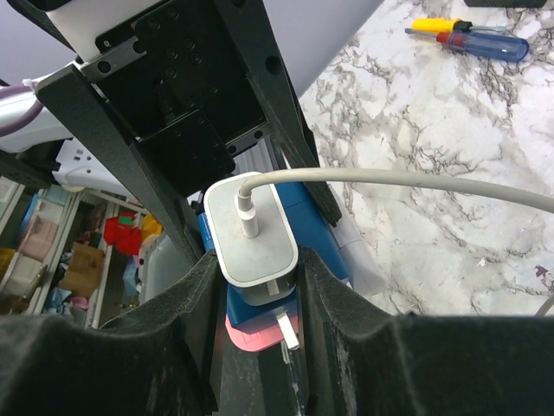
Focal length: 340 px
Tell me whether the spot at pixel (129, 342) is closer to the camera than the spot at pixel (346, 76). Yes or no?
yes
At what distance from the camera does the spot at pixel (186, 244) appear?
164 mm
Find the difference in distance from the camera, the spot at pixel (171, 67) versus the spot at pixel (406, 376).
138 mm
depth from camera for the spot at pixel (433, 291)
343 mm
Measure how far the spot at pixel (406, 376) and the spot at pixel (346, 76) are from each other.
624 mm
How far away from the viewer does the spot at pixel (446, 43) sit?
431 mm
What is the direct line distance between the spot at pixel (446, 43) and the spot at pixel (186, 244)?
437 mm
